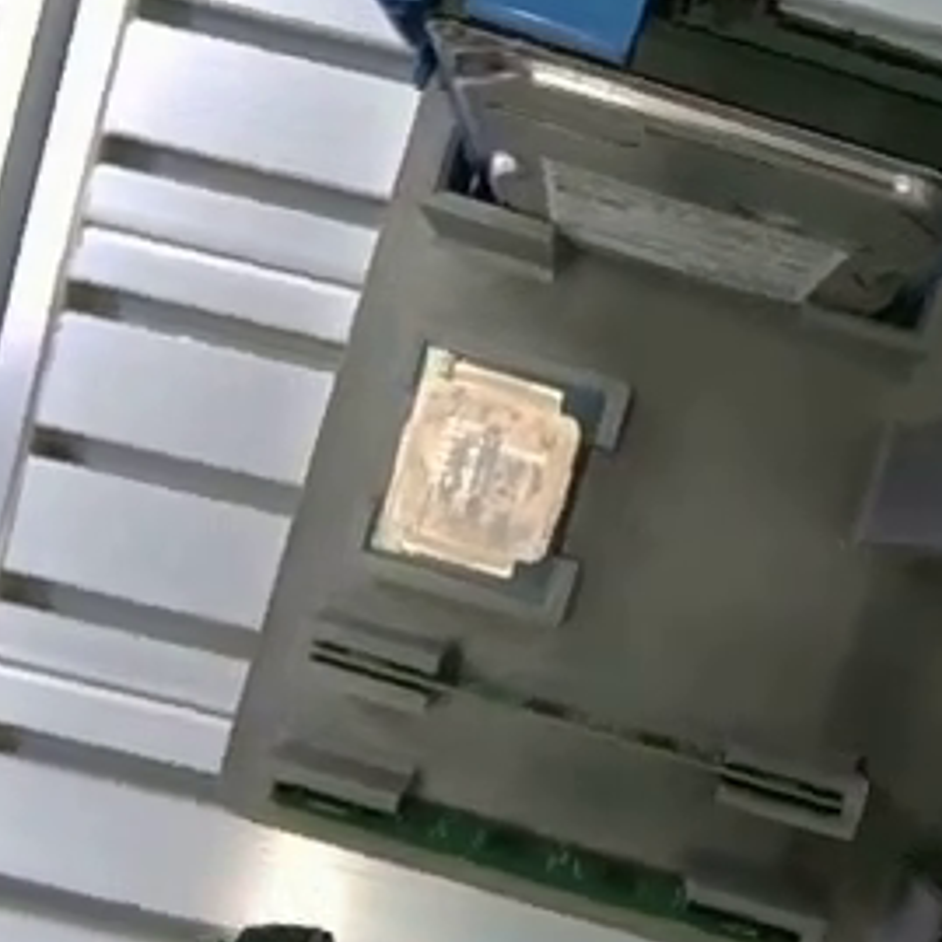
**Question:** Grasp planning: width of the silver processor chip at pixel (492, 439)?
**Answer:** About 4 cm, judging by the image.

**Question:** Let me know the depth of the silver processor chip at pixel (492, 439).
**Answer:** Maybe 35 cm.

